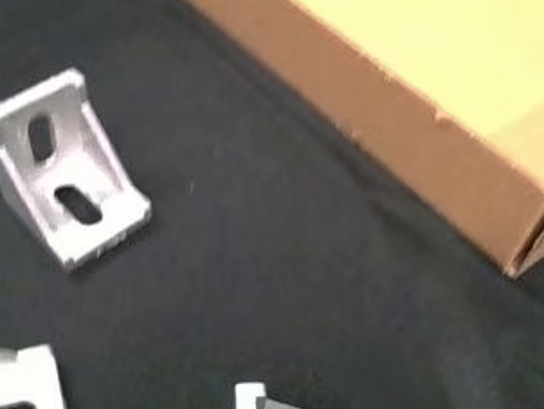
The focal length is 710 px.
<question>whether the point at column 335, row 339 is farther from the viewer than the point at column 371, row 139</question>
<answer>nope</answer>
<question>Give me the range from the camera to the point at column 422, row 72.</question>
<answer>0.305 meters</answer>
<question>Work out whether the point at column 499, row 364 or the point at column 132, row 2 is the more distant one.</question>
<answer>the point at column 132, row 2</answer>
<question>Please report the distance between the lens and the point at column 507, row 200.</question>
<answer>0.228 meters</answer>
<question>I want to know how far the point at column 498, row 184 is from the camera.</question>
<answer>0.227 meters</answer>
